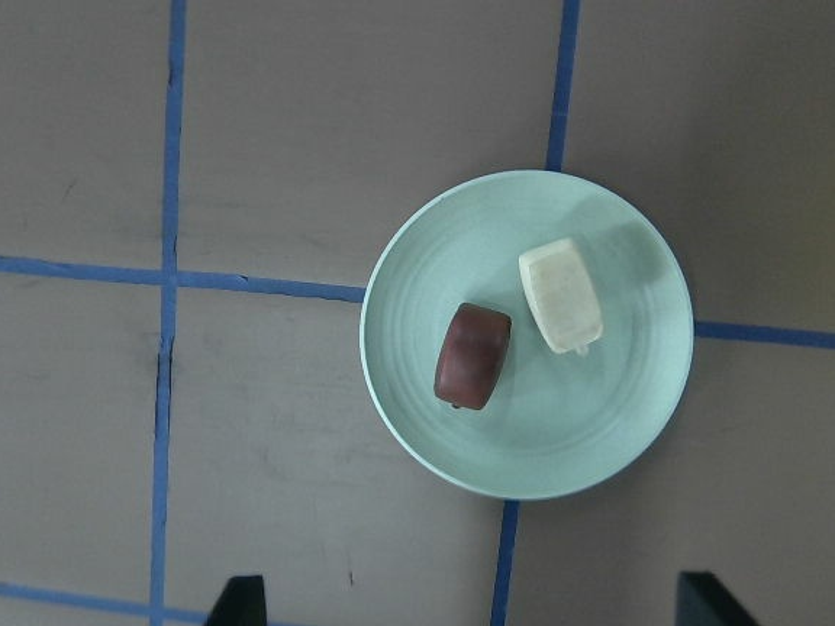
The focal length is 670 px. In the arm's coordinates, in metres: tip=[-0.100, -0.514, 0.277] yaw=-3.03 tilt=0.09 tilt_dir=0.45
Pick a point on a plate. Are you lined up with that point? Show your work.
Plate: at (566, 419)
Where the gripper would land: (471, 391)
Offset right in the image ≈ 0.060 m
Offset up in the image ≈ -0.026 m
Image right, in the arm's axes = (cos(yaw), sin(yaw)) = (cos(-3.03), sin(-3.03)) = (-0.994, -0.111)
Image up, in the arm's axes = (-sin(yaw), cos(yaw)) = (0.111, -0.994)
Move = offset right × image right + offset up × image up = 0.060 × (-0.994, -0.111) + (-0.026) × (0.111, -0.994) = (-0.063, 0.019) m
Target = tip + move = (-0.100, -0.514) + (-0.063, 0.019) = (-0.163, -0.495) m
Distance to move = √((-0.063)² + 0.019²) = 0.066 m
Lined up (within 0.02 m)? 0.066 ≥ 0.02, so no
